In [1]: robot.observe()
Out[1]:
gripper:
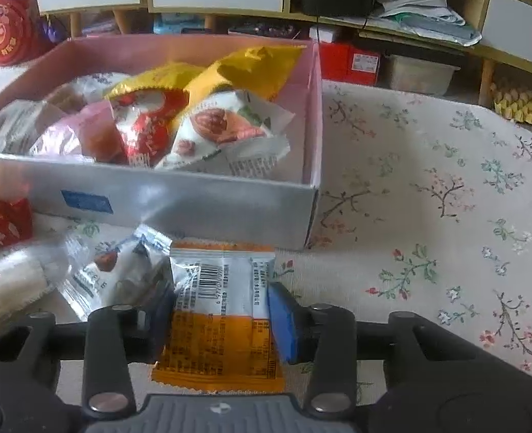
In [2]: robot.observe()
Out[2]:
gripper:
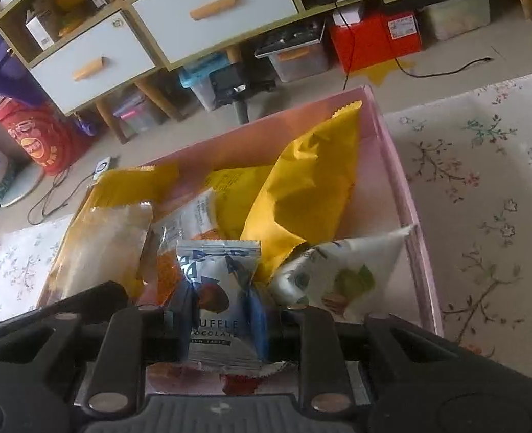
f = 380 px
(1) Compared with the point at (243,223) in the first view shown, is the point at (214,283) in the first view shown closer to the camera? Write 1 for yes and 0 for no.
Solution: 1
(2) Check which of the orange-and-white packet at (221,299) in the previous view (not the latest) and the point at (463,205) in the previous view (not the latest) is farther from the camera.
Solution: The point at (463,205) in the previous view (not the latest)
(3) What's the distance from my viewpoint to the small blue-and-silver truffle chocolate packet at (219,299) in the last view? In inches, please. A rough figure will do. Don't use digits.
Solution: Five inches
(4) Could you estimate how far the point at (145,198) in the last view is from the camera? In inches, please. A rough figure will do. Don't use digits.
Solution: Ten inches
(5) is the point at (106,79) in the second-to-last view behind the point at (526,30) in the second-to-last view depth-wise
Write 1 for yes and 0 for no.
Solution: 0
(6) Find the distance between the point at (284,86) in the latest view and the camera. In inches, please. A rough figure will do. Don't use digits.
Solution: Thirty-nine inches
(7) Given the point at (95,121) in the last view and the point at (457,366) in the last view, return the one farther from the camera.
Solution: The point at (95,121) in the last view
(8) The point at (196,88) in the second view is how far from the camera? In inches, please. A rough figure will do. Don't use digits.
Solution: Thirty-nine inches
